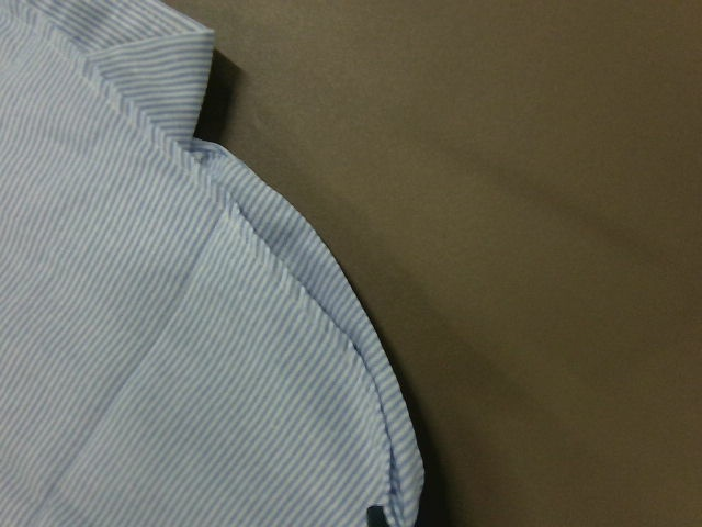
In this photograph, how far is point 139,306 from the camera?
0.562 ft

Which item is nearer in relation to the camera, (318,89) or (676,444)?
(676,444)

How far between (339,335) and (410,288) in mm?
28

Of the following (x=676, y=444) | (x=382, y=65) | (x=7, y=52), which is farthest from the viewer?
(x=7, y=52)

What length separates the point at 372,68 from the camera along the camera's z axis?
172 mm

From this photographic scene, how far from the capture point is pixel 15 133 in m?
0.18

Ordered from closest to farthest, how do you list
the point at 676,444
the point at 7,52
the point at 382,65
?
the point at 676,444 < the point at 382,65 < the point at 7,52

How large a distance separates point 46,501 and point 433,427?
133 millimetres

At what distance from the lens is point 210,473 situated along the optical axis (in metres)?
0.16

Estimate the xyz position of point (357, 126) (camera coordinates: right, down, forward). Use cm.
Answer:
(0.2, -4.6, 17.2)

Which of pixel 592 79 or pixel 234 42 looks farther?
pixel 234 42

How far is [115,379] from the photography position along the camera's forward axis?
17.2 centimetres

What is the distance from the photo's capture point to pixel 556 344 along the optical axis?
6.09 inches

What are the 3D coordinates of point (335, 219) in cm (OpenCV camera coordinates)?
(-0.6, -1.4, 17.1)

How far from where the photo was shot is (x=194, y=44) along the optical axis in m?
0.17

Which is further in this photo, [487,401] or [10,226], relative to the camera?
[10,226]

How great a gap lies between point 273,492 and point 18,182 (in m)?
0.14

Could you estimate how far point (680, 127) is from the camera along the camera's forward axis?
15.2 cm

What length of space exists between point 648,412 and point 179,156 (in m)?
0.17

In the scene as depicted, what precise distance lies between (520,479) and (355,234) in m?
0.09

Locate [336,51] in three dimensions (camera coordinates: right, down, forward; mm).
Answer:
(-6, -73, 175)

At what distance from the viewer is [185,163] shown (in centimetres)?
17.0

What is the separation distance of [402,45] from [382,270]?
0.249 ft
